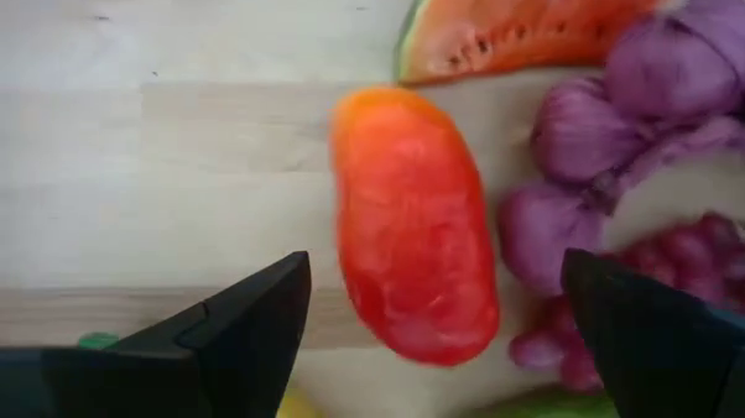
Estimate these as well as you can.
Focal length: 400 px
### Is less or more of the watermelon slice @ (532,17) found on the photo's left half than on its right half?
[1] less
[2] more
1

### In a photo editor, should I drag the oblong red fruit @ (415,220) left or right to bring it horizontally closer to the watermelon slice @ (532,17)?
[1] right
[2] left
1

### Scanning this photo from top to bottom, which of the watermelon slice @ (532,17) or the oblong red fruit @ (415,220) do you reach last?
[1] the watermelon slice
[2] the oblong red fruit
2

